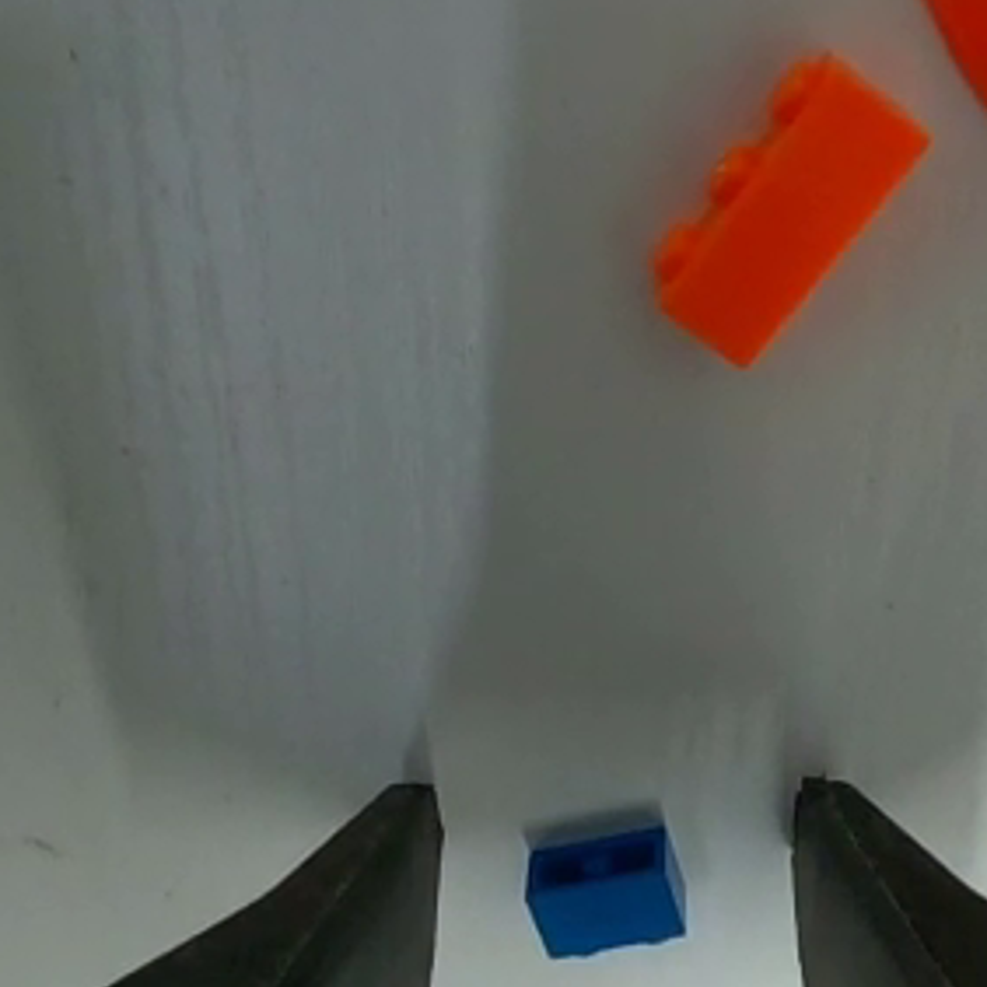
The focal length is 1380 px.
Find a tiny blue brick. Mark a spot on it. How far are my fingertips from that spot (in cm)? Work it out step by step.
Where the fingertips would meet: pixel (612, 813), depth: about 14.9 cm
Tiny blue brick: pixel (600, 894), depth: about 14.9 cm
Ahead = object depth - fingertip depth = 14.9 - 14.9 = 0.0 cm
Right of the fingertips: about -0.1 cm
Down from the fingertips: about 0.9 cm
Total distance = sqrt(ahead^2 + right^2 + down^2) = sqrt(0.0^2 + (-0.1)^2 + 0.9^2) = 0.9 cm
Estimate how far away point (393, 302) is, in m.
0.12
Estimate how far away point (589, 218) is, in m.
0.12
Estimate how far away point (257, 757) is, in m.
0.15
